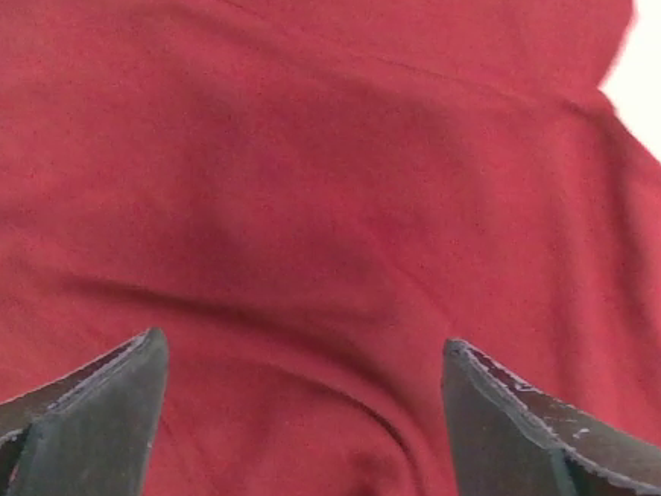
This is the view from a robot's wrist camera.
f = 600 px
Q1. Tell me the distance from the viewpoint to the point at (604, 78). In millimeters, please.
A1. 266 mm or so.

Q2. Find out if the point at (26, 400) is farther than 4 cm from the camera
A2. Yes.

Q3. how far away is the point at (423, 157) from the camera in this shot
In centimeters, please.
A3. 24.4 cm from the camera.

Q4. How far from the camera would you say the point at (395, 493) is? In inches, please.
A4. The camera is 10.6 in from the point at (395, 493).

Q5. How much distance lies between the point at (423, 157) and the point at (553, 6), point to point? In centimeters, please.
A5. It's about 8.5 cm.

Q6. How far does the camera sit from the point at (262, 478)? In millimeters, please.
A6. Maybe 249 mm.

